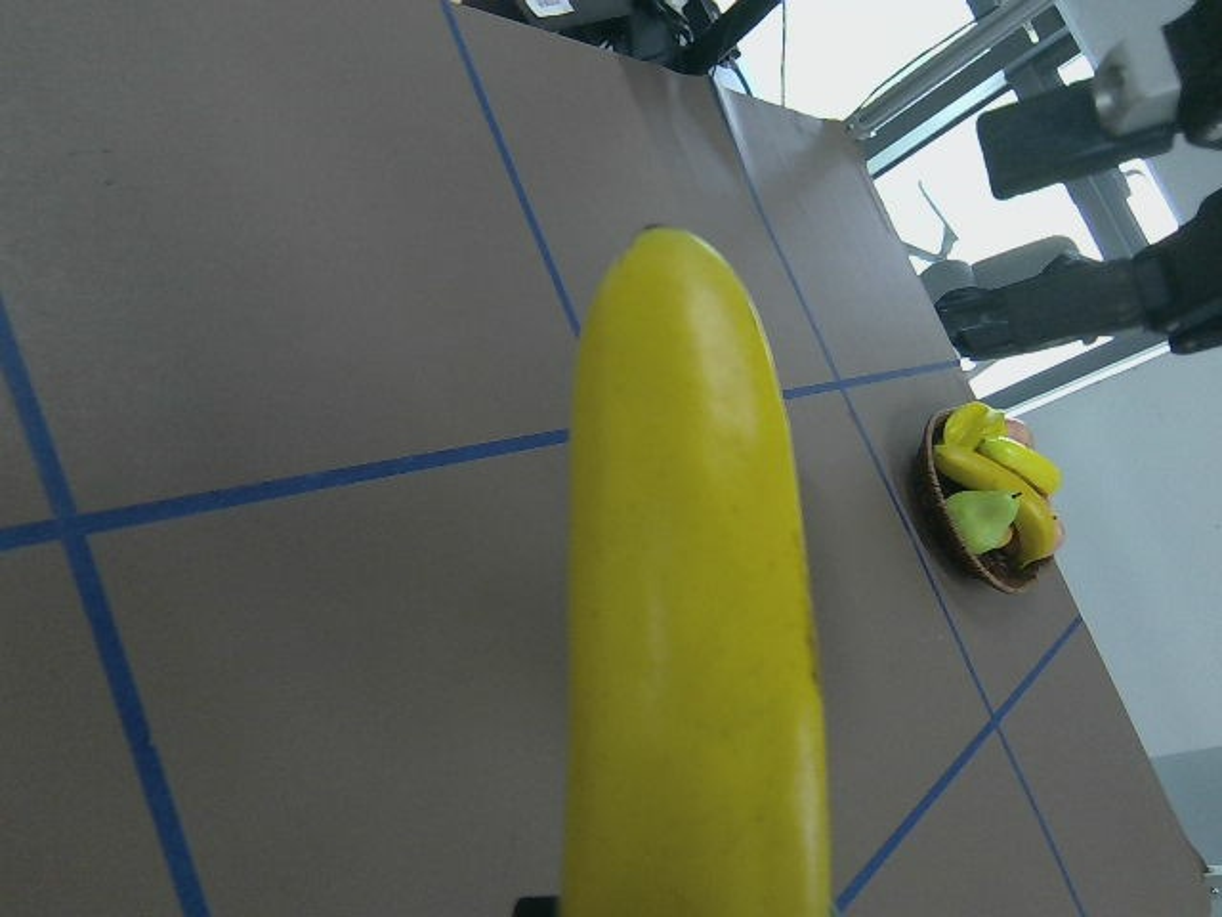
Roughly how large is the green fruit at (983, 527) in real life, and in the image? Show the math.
Real span ≈ 6.7 cm
Opposite edges: (983, 491), (983, 553)
Apparent span = 553 − 491 = 62 px
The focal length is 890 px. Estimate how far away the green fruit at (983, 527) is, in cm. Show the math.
Depth = focal length × real span / apparent span = 890 × 6.7 / 62 = 96.2 cm
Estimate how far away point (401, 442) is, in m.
0.526
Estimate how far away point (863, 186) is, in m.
1.183
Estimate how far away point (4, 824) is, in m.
0.336
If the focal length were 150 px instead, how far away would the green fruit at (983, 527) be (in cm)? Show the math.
Depth = focal length × real span / apparent span = 150 × 6.7 / 62 = 16.2 cm
